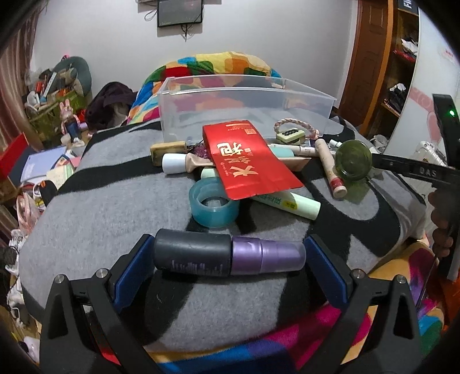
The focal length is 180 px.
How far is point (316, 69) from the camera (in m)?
1.66
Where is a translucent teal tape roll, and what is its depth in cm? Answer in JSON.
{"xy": [222, 216], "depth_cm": 12.3}
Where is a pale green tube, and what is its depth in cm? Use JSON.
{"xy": [285, 200], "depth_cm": 13.2}
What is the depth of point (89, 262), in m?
0.09
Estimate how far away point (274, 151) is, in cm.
19.2
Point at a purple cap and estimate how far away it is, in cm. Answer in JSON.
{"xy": [254, 256], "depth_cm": 8.9}
